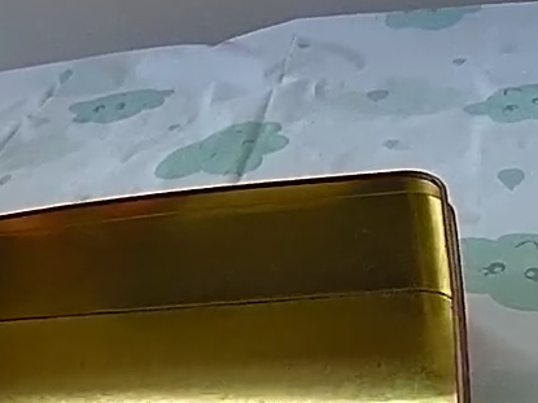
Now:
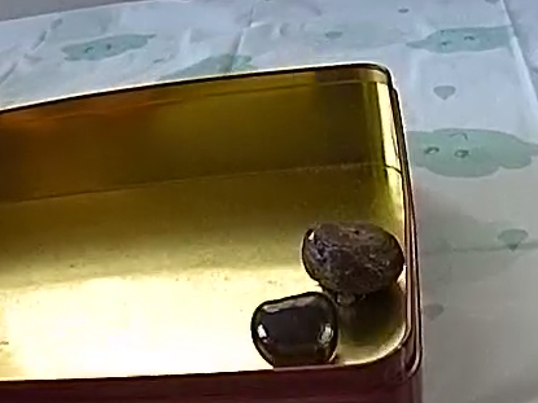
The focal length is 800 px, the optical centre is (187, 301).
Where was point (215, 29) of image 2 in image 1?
[242, 85]
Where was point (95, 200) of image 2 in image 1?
[84, 327]
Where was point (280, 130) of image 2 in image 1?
[306, 251]
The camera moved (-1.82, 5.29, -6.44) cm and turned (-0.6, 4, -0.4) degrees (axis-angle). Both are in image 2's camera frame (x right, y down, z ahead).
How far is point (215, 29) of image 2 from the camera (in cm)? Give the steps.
In image 1: (242, 85)
Lens distortion: too large to triangulate
Depth by eye ≈ 51.2 cm
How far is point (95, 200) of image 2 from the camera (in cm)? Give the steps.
In image 1: (84, 327)
Lens distortion: small
Without the rotation = (84, 327) rotated by (0.6, -4, 0.4) degrees = (26, 318)
Shift in y = 318 − 200 = 118 px
Pixels from centre = 318 − 301 = 17 px
Depth = (focal length × move down − pixels from centre × move ahead) ÷ shift = (800 × 5.29 − 17 × (-6.44)) ÷ 118 = (4232 − (-109.48)) ÷ 118 = 4341.48 ÷ 118 = 36.8 cm
